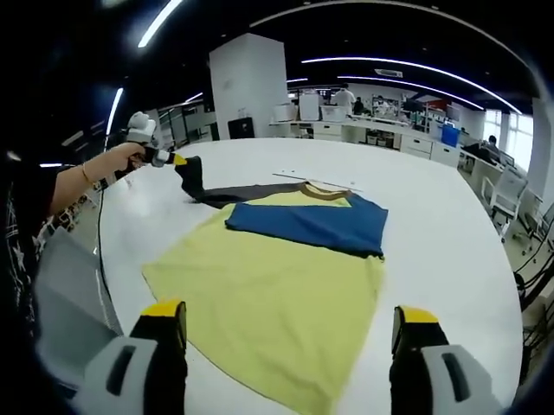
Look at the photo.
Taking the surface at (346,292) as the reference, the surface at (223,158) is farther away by 642 millimetres.
